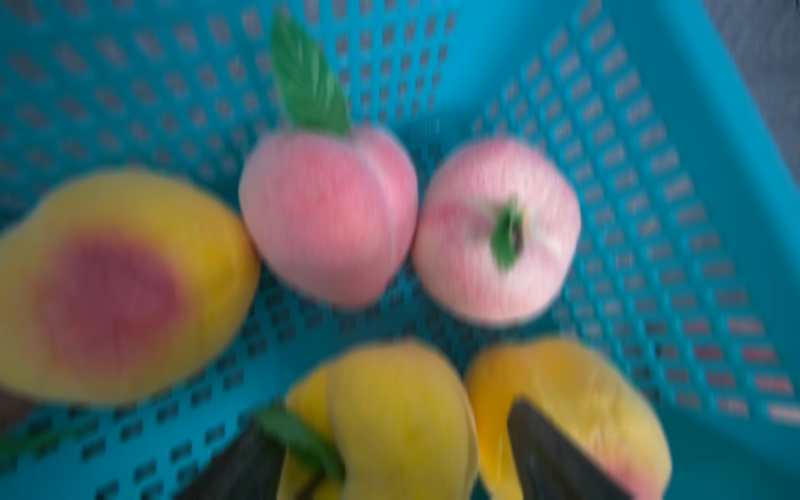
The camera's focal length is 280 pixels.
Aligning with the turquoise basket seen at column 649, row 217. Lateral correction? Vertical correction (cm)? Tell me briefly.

I'd say 10.4 centimetres right and 4.8 centimetres up.

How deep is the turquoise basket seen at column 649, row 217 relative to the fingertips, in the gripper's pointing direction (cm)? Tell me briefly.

4.6 centimetres more.

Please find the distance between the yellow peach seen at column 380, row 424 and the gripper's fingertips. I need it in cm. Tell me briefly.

It's 1.2 centimetres.

